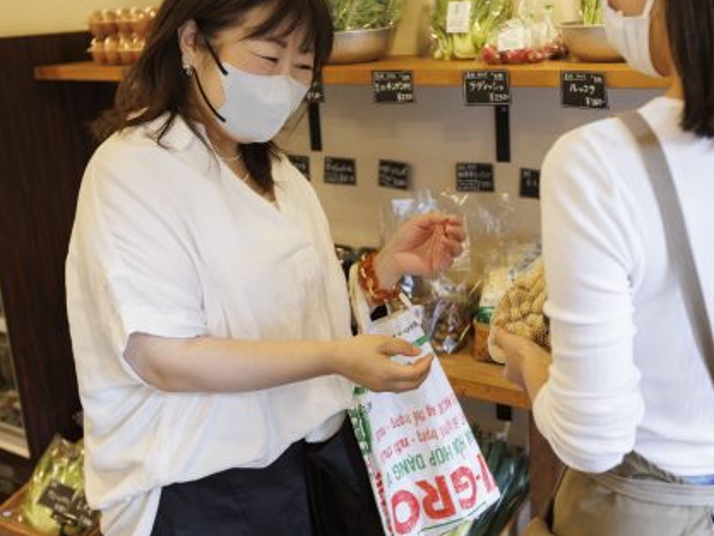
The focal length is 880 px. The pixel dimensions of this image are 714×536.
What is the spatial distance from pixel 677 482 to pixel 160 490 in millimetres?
819

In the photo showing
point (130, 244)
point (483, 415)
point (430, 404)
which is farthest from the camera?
point (483, 415)

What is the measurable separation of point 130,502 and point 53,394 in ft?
5.06

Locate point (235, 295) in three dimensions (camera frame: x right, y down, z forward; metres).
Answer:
(-0.19, 0.04, 1.38)

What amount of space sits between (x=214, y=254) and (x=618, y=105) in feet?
3.80

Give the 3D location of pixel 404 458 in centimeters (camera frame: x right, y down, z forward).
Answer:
(8, 33, 154)

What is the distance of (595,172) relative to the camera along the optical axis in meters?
0.82

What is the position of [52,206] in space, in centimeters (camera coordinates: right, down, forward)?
(-95, -19, 283)

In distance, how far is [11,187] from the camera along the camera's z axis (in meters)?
2.71

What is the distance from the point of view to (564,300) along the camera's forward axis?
2.83ft

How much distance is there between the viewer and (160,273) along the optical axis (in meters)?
1.30

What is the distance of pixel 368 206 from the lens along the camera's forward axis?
2572 millimetres

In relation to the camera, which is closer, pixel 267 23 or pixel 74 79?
pixel 267 23

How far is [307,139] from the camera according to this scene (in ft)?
8.68

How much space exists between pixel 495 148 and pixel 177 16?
1.11 m

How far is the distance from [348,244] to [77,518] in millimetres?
1062

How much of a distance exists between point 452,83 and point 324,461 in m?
0.85

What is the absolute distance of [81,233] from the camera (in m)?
1.33

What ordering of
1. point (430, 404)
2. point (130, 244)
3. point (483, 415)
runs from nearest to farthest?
point (130, 244), point (430, 404), point (483, 415)

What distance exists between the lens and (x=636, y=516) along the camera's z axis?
1.02 m

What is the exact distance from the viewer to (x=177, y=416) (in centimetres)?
141

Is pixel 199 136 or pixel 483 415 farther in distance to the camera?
pixel 483 415

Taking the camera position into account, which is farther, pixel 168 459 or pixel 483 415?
pixel 483 415
